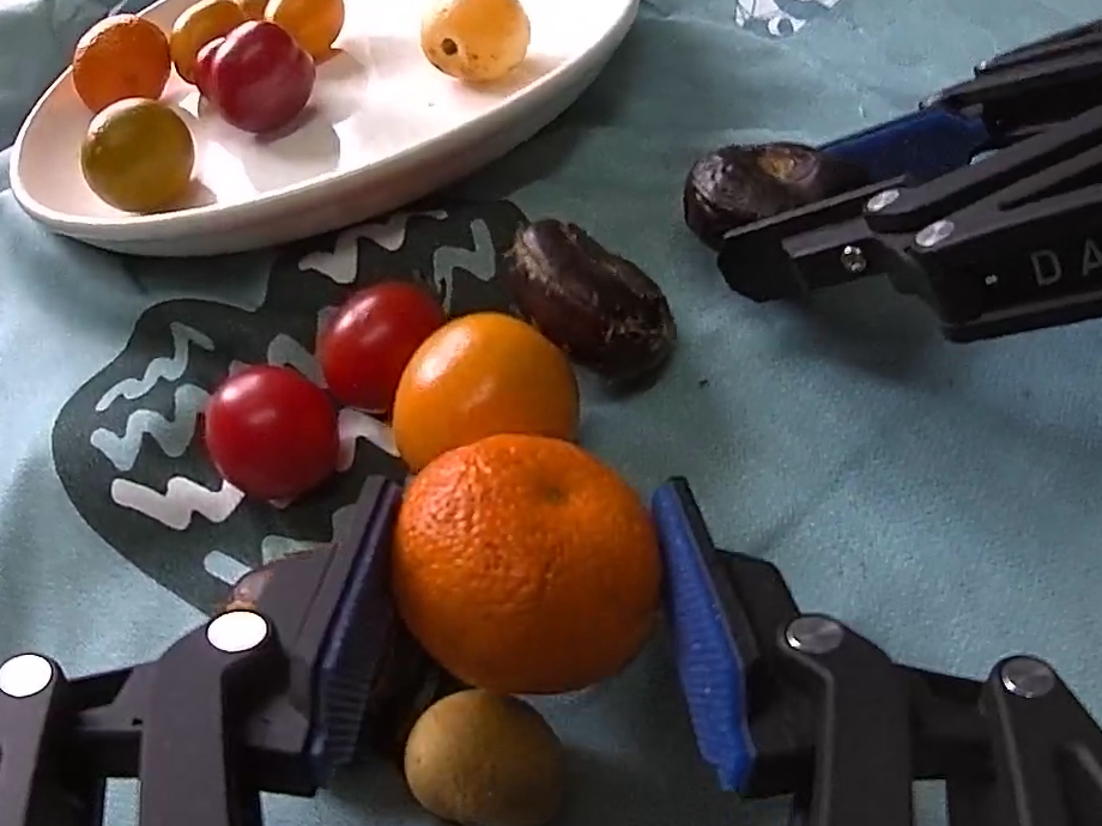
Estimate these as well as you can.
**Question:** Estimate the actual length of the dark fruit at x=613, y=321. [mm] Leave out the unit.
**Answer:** 42

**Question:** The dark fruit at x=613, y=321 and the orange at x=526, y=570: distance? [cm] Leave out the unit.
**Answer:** 6.6

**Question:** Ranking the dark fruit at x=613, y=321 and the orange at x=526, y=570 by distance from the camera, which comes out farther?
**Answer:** dark fruit

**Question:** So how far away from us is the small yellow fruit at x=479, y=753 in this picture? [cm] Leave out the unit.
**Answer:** 10.1

